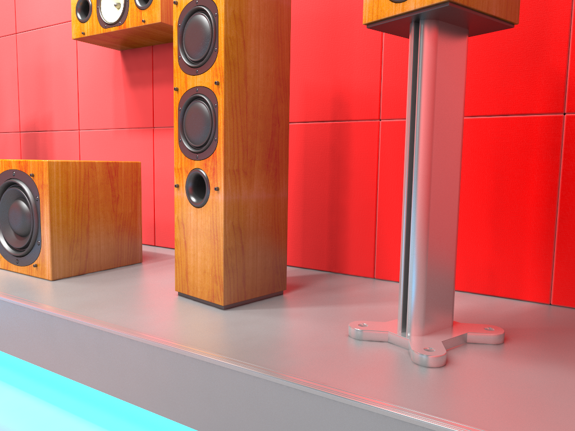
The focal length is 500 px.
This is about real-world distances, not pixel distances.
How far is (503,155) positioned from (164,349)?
1.00 m

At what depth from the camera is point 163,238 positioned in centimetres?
209

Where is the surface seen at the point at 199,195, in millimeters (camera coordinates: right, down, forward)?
(-228, -53, 1292)

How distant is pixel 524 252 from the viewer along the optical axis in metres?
1.35

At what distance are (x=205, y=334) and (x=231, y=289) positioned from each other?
20cm

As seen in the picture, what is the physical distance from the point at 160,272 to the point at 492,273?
102 cm

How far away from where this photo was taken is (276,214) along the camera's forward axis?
133 cm

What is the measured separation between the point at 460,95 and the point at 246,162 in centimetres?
52

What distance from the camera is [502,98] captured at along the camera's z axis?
4.41 feet

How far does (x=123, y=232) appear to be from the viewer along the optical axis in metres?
1.70

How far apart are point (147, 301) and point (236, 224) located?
0.32 m

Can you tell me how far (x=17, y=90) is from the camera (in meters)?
2.59

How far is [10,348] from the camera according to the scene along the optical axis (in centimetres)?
130

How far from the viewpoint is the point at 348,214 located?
1.62 meters

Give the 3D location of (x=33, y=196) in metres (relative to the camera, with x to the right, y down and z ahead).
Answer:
(-0.76, -0.06, 1.50)

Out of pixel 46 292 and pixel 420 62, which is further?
pixel 46 292

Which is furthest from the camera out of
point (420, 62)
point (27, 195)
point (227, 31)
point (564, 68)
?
point (27, 195)

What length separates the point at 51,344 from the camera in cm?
120

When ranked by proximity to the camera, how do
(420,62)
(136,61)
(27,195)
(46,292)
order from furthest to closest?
1. (136,61)
2. (27,195)
3. (46,292)
4. (420,62)

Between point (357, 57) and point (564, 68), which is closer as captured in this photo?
point (564, 68)

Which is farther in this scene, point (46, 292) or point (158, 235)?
point (158, 235)

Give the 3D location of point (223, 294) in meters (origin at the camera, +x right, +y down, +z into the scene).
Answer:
(-0.16, 0.19, 1.22)

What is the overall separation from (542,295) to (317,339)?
69 cm
